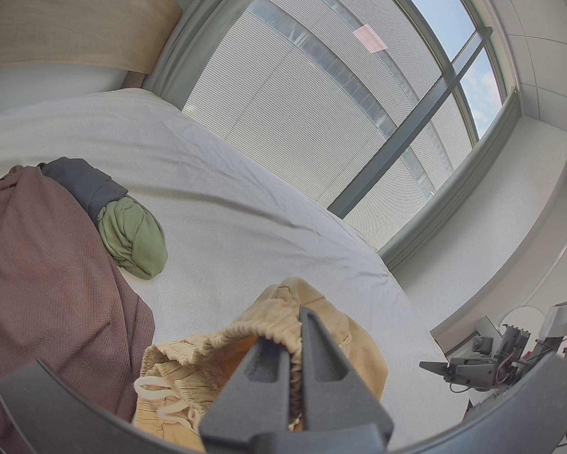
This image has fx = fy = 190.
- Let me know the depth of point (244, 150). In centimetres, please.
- Around 117 cm.
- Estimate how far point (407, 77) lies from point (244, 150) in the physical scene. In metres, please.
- 1.39 m
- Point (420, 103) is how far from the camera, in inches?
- Point (420, 103) sits about 44 in away.
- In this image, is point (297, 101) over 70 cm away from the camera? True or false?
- True.
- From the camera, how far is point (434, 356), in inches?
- Roughly 24 in from the viewpoint.
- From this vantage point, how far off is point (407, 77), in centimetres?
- The camera is 99 cm from point (407, 77).
